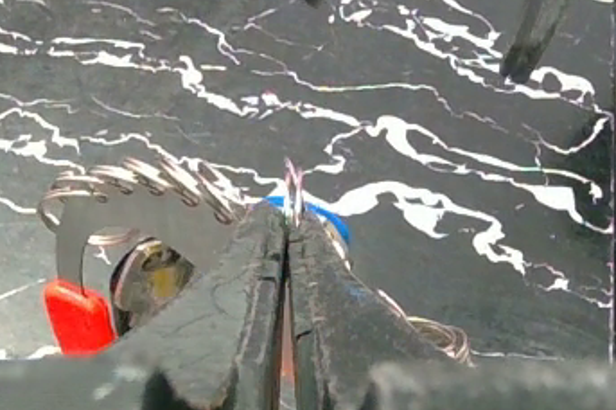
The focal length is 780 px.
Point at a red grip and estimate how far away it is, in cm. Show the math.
Position in the image: (76, 304)
Edges: (50, 322), (108, 309)
Span in the image = √((108 - 50)² + (322 - 309)²) = 59 px
Physical span ≈ 1.5 cm
Depth = focal length × physical span / span in the image = 780 × 1.5 / 59 = 19.8 cm
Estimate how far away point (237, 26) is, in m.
0.402
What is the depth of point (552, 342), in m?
0.285
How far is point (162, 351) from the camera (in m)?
0.079
